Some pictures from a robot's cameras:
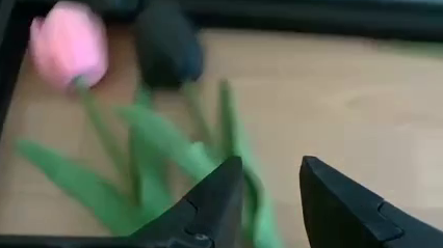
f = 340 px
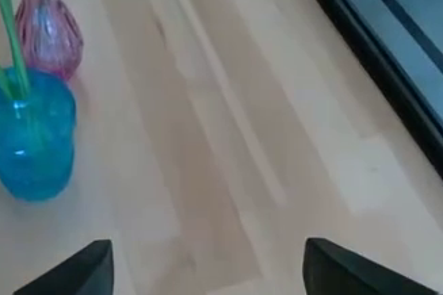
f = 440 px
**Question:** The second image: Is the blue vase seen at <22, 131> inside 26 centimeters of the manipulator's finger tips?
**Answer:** Yep.

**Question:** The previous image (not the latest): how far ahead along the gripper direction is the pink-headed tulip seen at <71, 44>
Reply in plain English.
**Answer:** 8.9 centimeters ahead.

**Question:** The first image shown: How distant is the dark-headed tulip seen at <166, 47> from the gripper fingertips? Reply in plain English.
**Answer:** About 10.6 centimeters straight-line.

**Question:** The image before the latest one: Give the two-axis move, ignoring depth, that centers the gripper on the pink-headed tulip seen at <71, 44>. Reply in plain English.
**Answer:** Just 9.8 centimeters left and 2.9 centimeters up.

